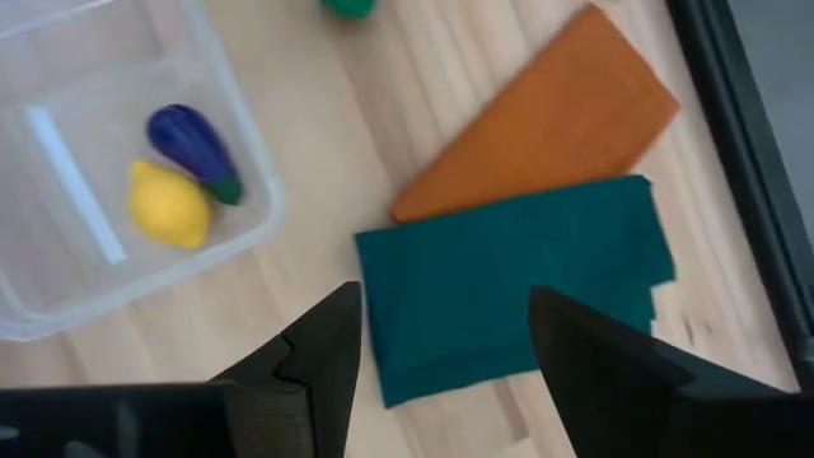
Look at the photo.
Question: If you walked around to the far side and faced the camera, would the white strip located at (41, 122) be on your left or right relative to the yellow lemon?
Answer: right

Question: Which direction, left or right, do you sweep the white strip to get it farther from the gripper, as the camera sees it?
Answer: left

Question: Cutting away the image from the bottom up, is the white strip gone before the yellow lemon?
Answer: no

